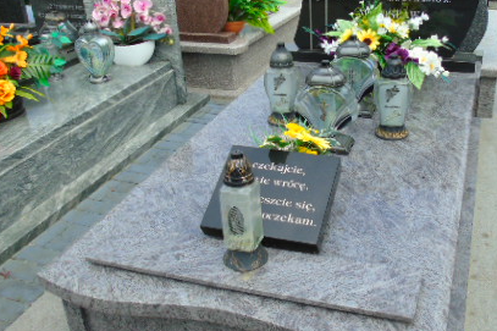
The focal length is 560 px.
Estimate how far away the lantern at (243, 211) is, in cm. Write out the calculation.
Edges: (237, 151), (246, 272)
True span ≈ 33.0 cm
Apparent span = √((246 − 237)² + (272 − 151)²) = 121 px
Distance from the camera = focal length × true span ÷ apparent span = 560 × 33.0 ÷ 121 = 152.7 cm
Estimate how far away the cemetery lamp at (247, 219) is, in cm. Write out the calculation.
Edges: (238, 151), (247, 272)
True span ≈ 32.9 cm
Apparent span = √((247 − 238)² + (272 − 151)²) = 121 px
Distance from the camera = focal length × true span ÷ apparent span = 560 × 32.9 ÷ 121 = 152.3 cm
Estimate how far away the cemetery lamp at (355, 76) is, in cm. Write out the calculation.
Edges: (337, 47), (372, 114)
True span ≈ 35.0 cm
Apparent span = √((372 − 337)² + (114 − 47)²) = 76 px
Distance from the camera = focal length × true span ÷ apparent span = 560 × 35.0 ÷ 76 = 257.9 cm
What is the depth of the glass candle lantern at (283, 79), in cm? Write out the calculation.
Edges: (281, 42), (281, 125)
True span ≈ 35.8 cm
Apparent span = 125 − 42 = 83 px
Distance from the camera = focal length × true span ÷ apparent span = 560 × 35.8 ÷ 83 = 241.5 cm
